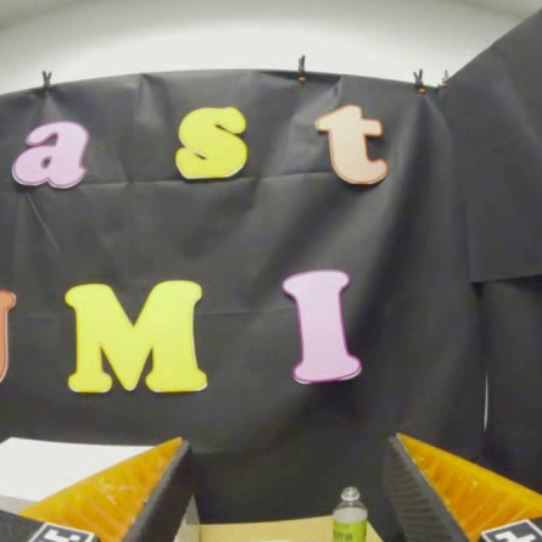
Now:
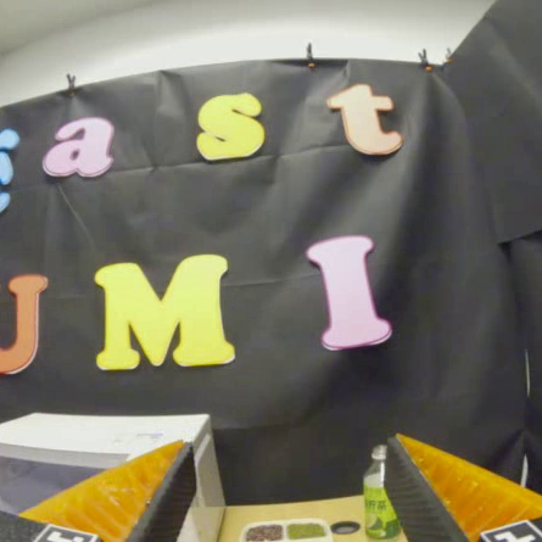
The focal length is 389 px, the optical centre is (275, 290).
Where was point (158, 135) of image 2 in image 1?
[136, 147]
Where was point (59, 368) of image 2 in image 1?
[30, 388]
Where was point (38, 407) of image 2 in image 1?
[12, 427]
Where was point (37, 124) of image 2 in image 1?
[8, 124]
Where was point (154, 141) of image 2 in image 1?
[130, 153]
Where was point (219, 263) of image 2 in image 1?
[193, 290]
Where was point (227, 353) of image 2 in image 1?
[199, 381]
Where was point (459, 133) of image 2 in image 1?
[446, 164]
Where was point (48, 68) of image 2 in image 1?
[25, 57]
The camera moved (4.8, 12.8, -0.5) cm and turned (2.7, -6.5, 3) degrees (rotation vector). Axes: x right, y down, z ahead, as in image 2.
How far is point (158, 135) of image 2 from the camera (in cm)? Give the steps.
In image 1: (136, 147)
Lens distortion: too large to triangulate
Estimated depth: about 100.6 cm
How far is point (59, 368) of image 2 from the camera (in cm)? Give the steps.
In image 1: (30, 388)
Lens distortion: too large to triangulate
Estimated depth: about 87.4 cm
